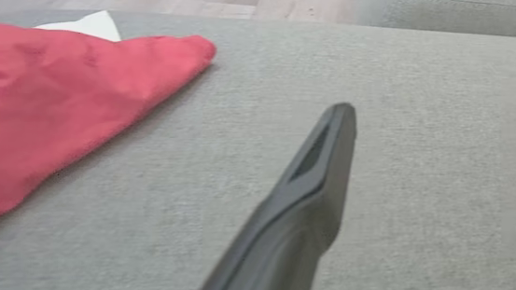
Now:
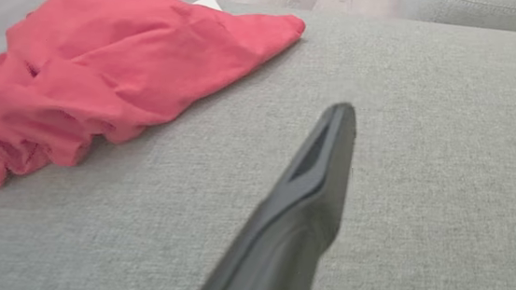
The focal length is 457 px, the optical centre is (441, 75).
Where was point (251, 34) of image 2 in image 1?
[135, 69]
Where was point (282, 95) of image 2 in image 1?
[175, 155]
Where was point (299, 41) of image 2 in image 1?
[209, 69]
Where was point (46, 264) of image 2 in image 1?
out of view
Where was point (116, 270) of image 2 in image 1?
out of view
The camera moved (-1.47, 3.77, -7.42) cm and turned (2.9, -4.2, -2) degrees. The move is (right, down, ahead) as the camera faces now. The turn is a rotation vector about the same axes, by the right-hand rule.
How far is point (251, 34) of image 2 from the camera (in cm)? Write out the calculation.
Match in image 1: (135, 69)
Lens distortion: too large to triangulate
Depth by eye ≈ 36.1 cm
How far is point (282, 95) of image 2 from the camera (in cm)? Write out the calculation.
Match in image 1: (175, 155)
Lens distortion: small
Without the rotation = (175, 155) rotated by (-2.9, 4.2, 2) degrees = (213, 167)
Parallax in y = 167 − 95 = 72 px
Pixels from centre = 167 − 75 = 92 px
Depth = (focal length × move down − pixels from centre × move ahead) / parallax = (457 × 3.77 − 92 × (-7.42)) / 72 = (1722.89 − (-682.64)) / 72 = 2405.53 / 72 = 33.4 cm
